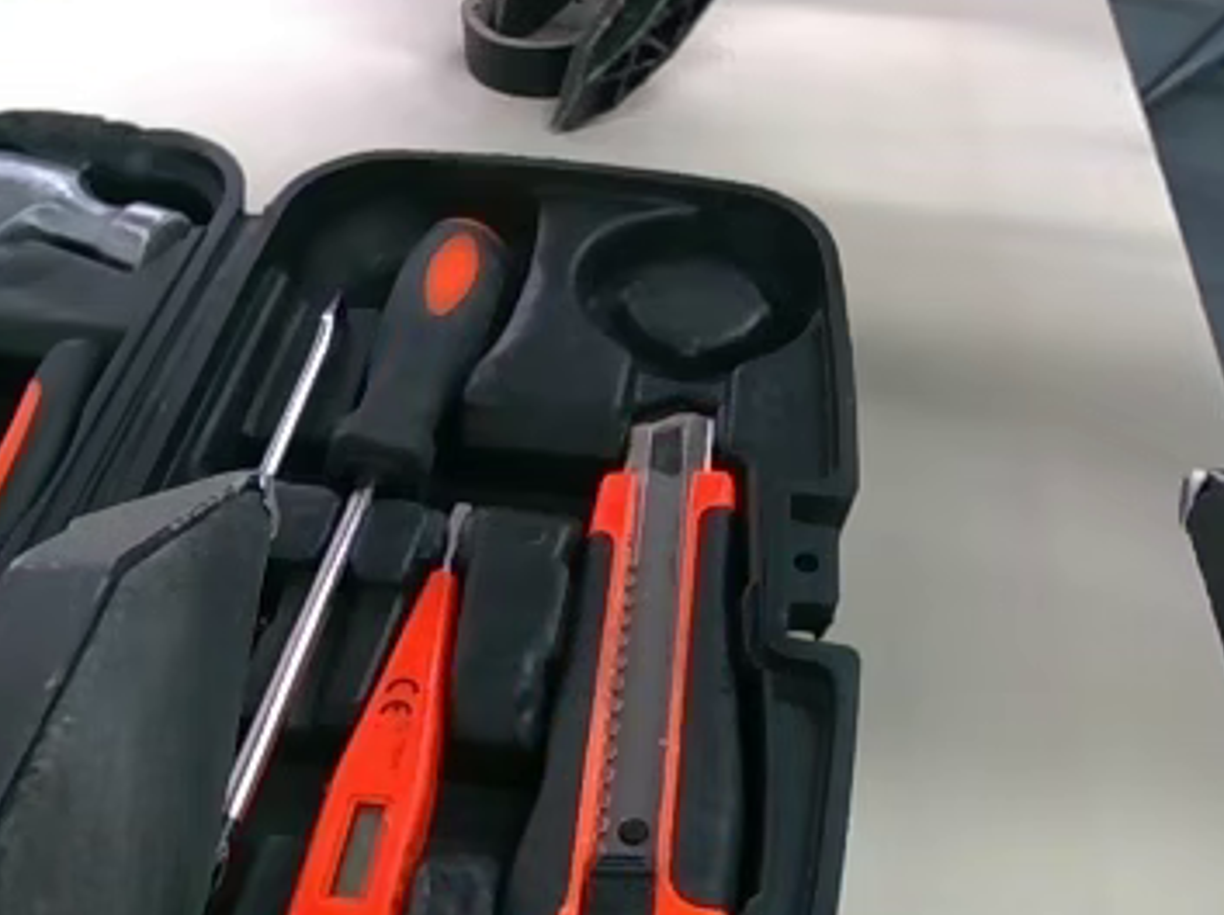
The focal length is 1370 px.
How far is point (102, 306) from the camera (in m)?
0.310
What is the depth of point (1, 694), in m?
0.067
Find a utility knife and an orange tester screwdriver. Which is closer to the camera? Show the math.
Utility knife: at (625, 726), depth: about 23.6 cm
Orange tester screwdriver: at (351, 902), depth: about 21.4 cm
Depths: 21.4 < 23.6
Closer: orange tester screwdriver
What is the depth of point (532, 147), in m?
0.375
